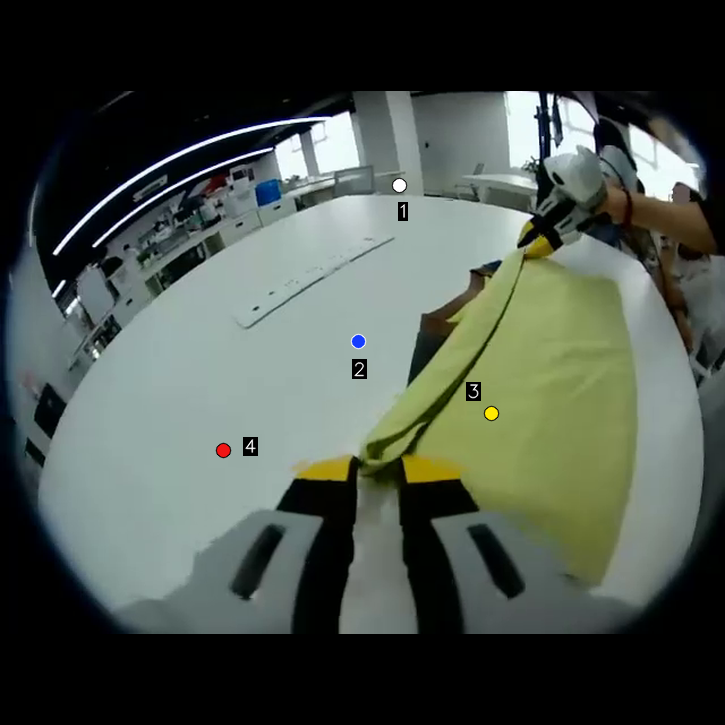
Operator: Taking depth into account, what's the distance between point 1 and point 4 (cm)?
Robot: 425.0
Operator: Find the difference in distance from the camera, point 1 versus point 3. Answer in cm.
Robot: 304.8
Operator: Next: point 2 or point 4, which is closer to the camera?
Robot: point 4
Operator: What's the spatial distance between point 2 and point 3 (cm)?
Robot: 12.7
